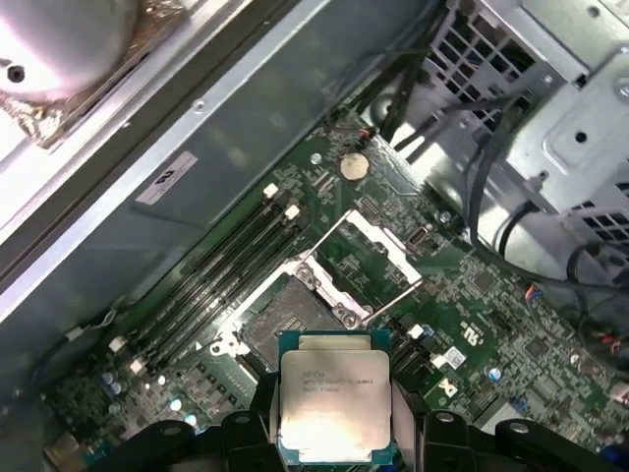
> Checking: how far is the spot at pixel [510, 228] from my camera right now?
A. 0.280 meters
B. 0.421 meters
A
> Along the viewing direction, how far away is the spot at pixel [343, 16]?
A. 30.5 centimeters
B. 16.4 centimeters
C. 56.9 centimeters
B
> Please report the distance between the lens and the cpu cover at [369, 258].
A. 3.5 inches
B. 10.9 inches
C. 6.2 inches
B
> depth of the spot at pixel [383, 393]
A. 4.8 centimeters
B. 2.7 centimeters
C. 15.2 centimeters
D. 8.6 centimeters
C
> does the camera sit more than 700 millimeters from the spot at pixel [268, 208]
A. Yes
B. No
B
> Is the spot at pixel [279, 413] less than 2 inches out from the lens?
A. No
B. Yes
A
